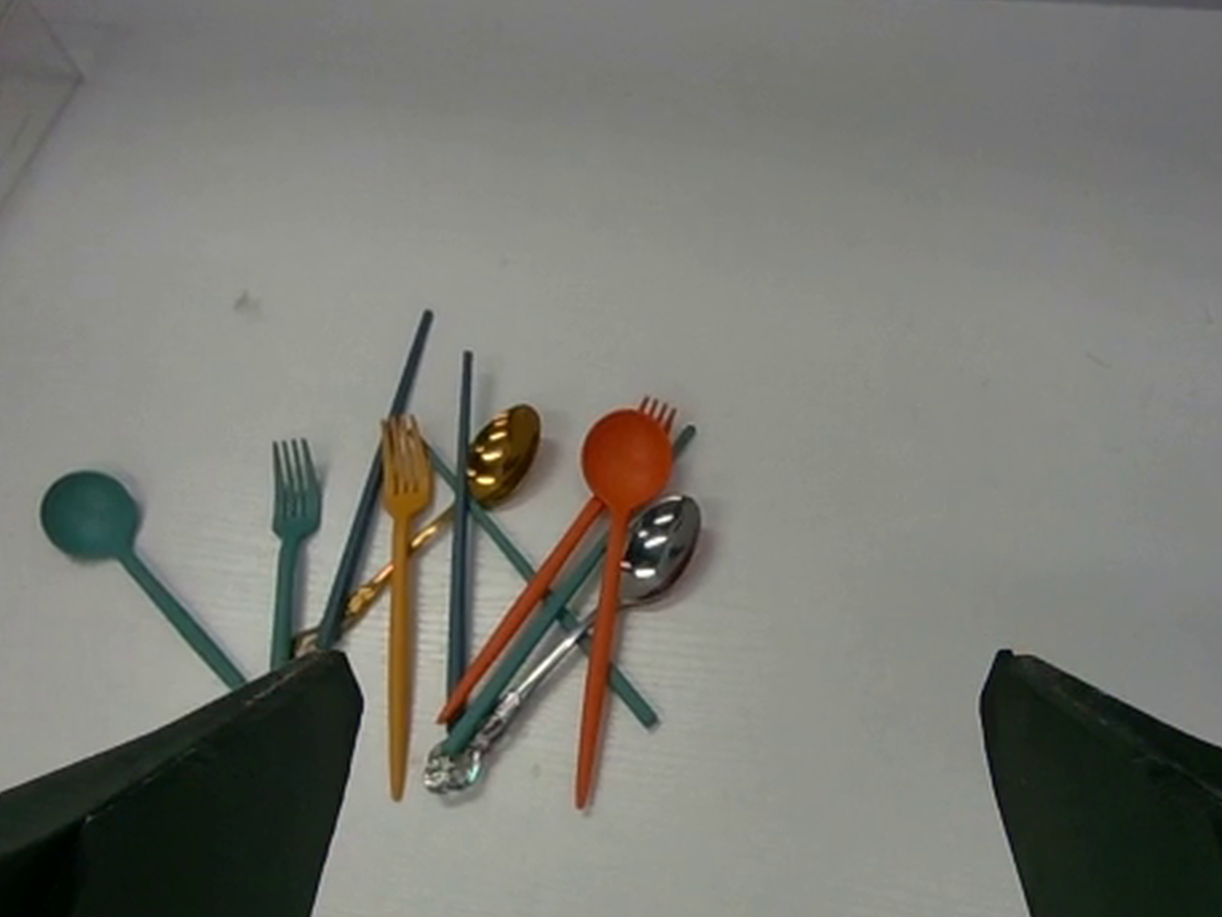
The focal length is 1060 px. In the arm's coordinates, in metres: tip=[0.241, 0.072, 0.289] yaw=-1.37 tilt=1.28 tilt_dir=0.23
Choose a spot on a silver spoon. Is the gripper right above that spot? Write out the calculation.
Silver spoon: at (656, 544)
Spot straight below the gripper: (738, 886)
Gap right in the picture ≈ -0.031 m
Gap up in the picture ≈ 0.138 m
Picture right, in the arm's axes = (cos(yaw), sin(yaw)) = (cos(-1.37), sin(-1.37)) = (0.199, -0.980)
Picture up, in the arm's axes = (-sin(yaw), cos(yaw)) = (0.980, 0.199)
Move = gap right * picture right + gap up * picture up = -0.031 * (0.199, -0.980) + 0.138 * (0.980, 0.199) = (0.129, 0.058) m
Goal = tip + move = (0.241, 0.072) + (0.129, 0.058) = (0.370, 0.130) m
Distance to move = sqrt(0.129^2 + 0.058^2) = 0.141 m
Lined up (within 0.02 m)? 0.141 >= 0.02, so no
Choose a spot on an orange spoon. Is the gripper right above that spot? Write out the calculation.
Orange spoon: at (624, 461)
Spot straight below the gripper: (738, 886)
Gap right in the picture ≈ -0.047 m
Gap up in the picture ≈ 0.182 m
Picture right, in the arm's axes = (cos(yaw), sin(yaw)) = (cos(-1.37), sin(-1.37)) = (0.199, -0.980)
Picture up, in the arm's axes = (-sin(yaw), cos(yaw)) = (0.980, 0.199)
Move = gap right * picture right + gap up * picture up = -0.047 * (0.199, -0.980) + 0.182 * (0.980, 0.199) = (0.169, 0.082) m
Goal = tip + move = (0.241, 0.072) + (0.169, 0.082) = (0.410, 0.154) m
Distance to move = sqrt(0.169^2 + 0.082^2) = 0.188 m
Lined up (within 0.02 m)? 0.188 >= 0.02, so no
